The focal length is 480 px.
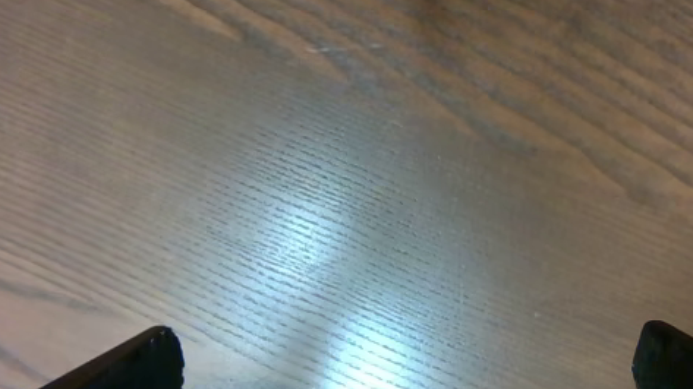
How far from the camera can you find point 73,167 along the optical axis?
284 mm

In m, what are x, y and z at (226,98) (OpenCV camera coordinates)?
(-0.063, -0.051, 0.261)

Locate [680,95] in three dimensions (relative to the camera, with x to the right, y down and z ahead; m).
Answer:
(0.172, -0.051, 0.225)

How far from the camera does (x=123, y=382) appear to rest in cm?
8.1

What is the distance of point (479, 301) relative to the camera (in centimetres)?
27.1

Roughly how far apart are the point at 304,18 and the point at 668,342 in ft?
0.710

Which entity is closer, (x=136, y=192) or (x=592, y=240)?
(x=592, y=240)

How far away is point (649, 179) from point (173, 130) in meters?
0.260

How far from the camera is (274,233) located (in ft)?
0.911

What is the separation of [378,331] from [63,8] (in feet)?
0.806

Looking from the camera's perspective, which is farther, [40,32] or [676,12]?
[40,32]

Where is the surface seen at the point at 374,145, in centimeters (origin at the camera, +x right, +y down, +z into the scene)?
(1.6, -2.6, 25.6)

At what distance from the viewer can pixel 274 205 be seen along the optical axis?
0.896 ft

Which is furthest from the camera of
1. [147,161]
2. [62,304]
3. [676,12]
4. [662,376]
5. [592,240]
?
[62,304]

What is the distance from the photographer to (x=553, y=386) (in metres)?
0.279

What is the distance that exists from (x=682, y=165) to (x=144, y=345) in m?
0.263

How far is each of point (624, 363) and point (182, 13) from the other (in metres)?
0.317

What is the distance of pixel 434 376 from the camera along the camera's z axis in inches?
11.34

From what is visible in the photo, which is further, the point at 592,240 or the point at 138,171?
the point at 138,171

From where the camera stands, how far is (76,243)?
0.297m

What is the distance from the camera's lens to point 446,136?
0.817ft

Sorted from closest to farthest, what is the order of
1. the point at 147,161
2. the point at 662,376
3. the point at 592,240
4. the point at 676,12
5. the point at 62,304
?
the point at 662,376
the point at 676,12
the point at 592,240
the point at 147,161
the point at 62,304

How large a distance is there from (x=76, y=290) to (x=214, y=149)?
127 millimetres
